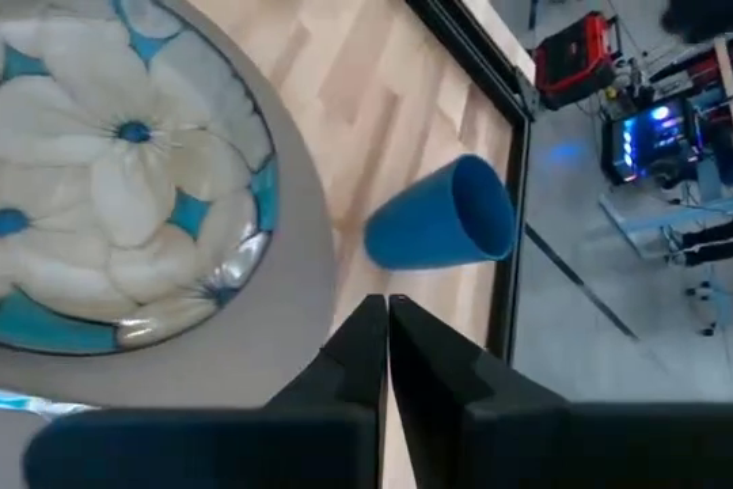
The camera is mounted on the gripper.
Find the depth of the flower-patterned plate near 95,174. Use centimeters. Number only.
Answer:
24.0
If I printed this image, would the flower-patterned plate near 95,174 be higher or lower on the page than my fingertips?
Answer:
higher
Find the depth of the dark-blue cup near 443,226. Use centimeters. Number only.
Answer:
30.9
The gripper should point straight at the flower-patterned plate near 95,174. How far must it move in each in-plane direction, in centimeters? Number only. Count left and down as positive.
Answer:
[+14.6, -0.7]
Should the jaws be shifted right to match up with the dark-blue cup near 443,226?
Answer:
yes
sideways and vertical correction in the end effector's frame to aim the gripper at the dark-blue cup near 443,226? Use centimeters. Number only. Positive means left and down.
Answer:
[-5.9, +4.1]
